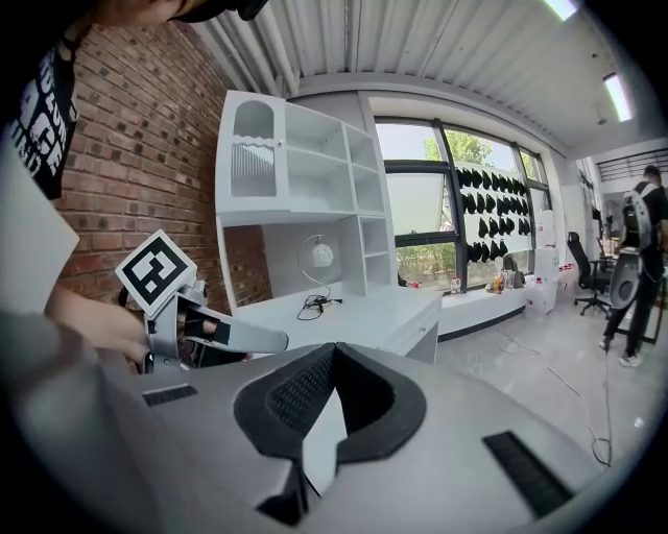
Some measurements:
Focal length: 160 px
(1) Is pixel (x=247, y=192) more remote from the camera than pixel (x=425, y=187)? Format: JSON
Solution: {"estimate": false}
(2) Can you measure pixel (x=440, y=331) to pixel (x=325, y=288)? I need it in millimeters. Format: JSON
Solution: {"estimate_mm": 1341}
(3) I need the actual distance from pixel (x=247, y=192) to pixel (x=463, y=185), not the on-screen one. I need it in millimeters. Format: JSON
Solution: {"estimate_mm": 2340}
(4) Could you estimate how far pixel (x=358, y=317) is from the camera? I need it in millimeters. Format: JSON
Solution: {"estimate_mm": 699}
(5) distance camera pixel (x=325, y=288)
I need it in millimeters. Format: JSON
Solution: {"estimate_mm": 1040}
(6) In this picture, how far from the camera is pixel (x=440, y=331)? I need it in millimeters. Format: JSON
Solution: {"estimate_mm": 1408}
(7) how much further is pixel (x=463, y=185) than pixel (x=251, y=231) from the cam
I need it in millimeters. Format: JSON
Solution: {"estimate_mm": 412}
